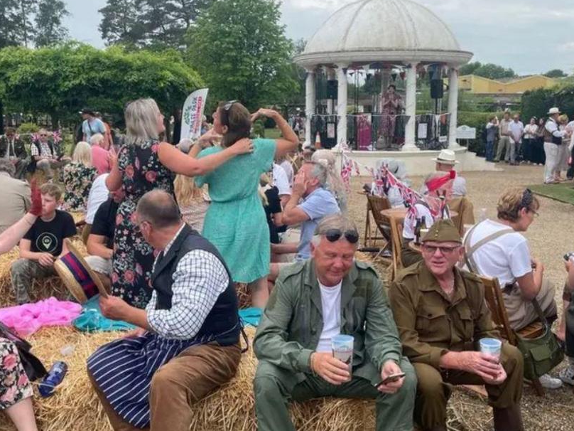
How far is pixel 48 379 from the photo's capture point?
3776 millimetres

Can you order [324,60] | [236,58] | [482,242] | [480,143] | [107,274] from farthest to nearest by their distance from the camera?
[236,58] → [480,143] → [324,60] → [107,274] → [482,242]

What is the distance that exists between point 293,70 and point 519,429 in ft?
129

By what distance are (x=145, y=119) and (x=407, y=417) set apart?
2.70 meters

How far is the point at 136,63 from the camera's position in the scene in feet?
64.3

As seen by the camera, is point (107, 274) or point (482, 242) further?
point (107, 274)

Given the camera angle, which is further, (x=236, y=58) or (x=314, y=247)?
(x=236, y=58)

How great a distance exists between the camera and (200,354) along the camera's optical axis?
3.35 m

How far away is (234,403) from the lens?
11.5ft

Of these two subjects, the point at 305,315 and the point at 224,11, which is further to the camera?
the point at 224,11

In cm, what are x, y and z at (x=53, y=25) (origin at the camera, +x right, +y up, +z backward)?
(-2473, 2006, -6618)

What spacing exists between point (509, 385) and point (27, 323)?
3441 mm

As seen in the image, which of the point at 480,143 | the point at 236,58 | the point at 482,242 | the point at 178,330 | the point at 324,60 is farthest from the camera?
the point at 236,58

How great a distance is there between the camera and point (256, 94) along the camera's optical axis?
34.4 metres

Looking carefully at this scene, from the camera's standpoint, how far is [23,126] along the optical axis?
2455 cm

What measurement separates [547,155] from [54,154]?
13.7m

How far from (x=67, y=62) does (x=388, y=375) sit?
1814 centimetres

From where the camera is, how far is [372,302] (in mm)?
3434

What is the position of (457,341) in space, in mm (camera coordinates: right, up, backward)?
(957, -706, -3492)

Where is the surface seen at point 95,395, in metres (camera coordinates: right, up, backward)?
(-1.11, -1.04, -3.63)

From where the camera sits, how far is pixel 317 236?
3371 millimetres

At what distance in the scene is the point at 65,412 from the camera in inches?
142

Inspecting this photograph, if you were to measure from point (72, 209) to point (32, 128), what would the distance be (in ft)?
53.5
